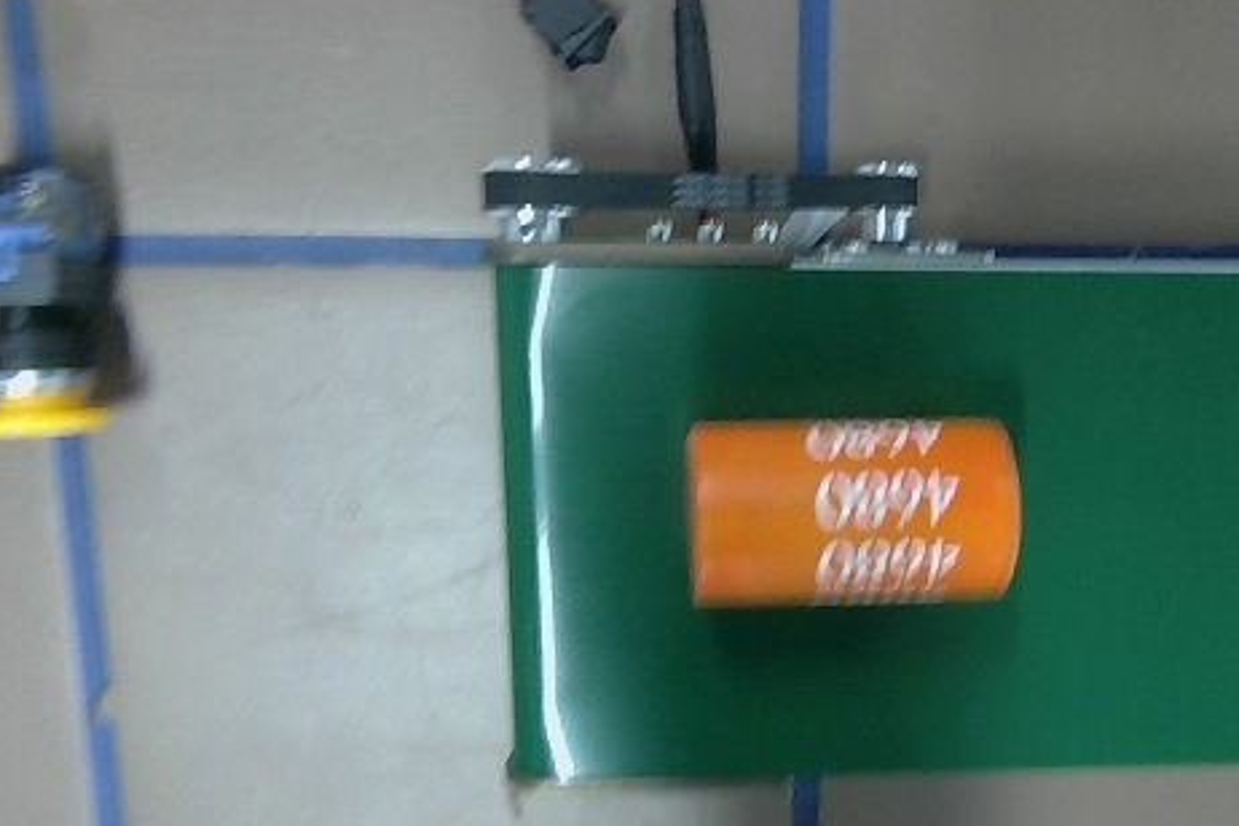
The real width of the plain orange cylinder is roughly 0.047 metres.
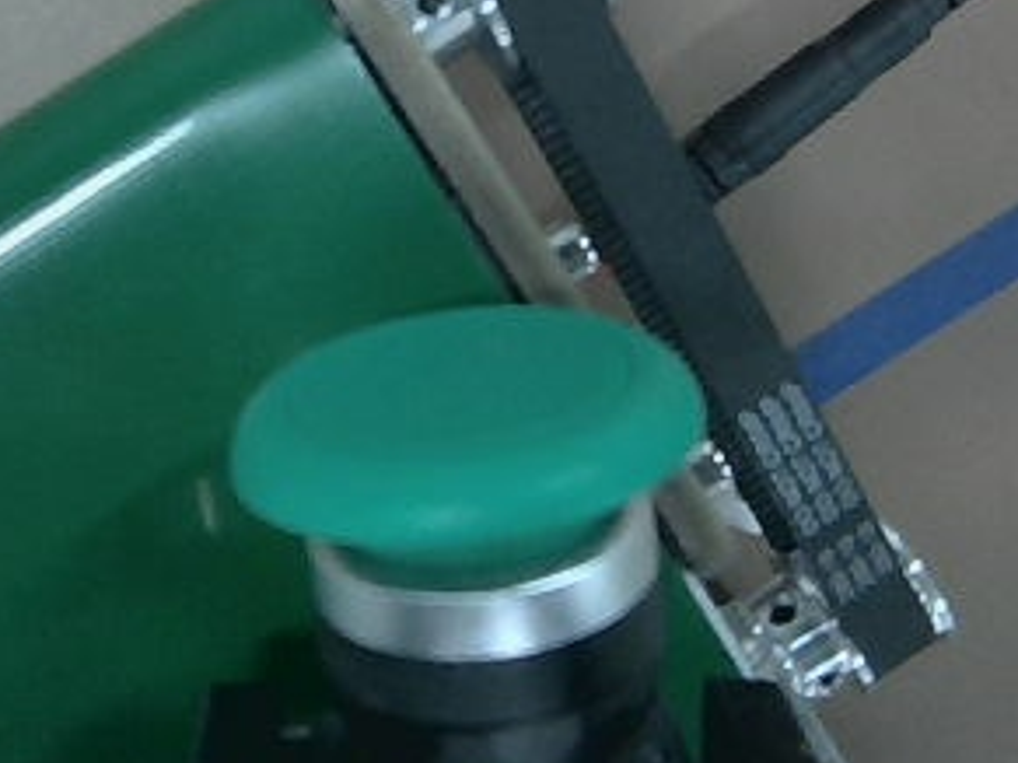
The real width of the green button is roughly 0.039 metres.
